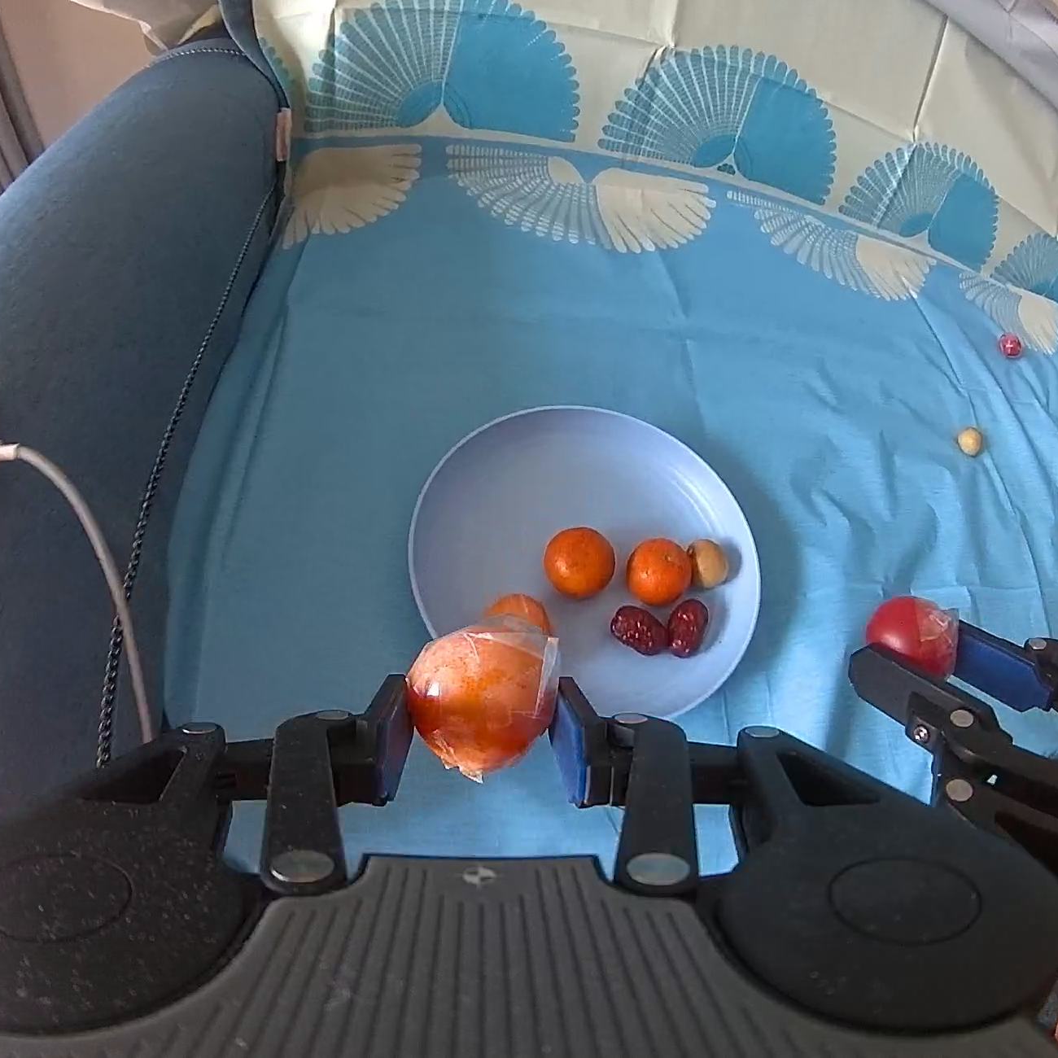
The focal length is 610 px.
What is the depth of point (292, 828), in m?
0.07
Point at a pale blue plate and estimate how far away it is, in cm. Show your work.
Location: (539, 472)
Edges: (429, 477), (754, 628)
Size in pixels = √((754 - 429)² + (628 - 477)²) = 358 px
Physical size ≈ 19.8 cm
Depth = focal length · physical size / size in pixels = 610 · 19.8 / 358 = 33.7 cm
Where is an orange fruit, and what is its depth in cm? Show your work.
Location: (580, 556)
Edges: (579, 527), (579, 598)
Size in pixels = 598 - 527 = 71 px
Physical size ≈ 3.7 cm
Depth = focal length · physical size / size in pixels = 610 · 3.7 / 71 = 31.8 cm
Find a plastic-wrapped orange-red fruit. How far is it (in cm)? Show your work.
Location: (481, 688)
Edges: (418, 731), (558, 655)
Size in pixels = √((558 - 418)² + (731 - 655)²) = 159 px
Physical size ≈ 3.8 cm
Depth = focal length · physical size / size in pixels = 610 · 3.8 / 159 = 14.6 cm
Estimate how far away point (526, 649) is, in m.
0.14
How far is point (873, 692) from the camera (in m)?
0.15
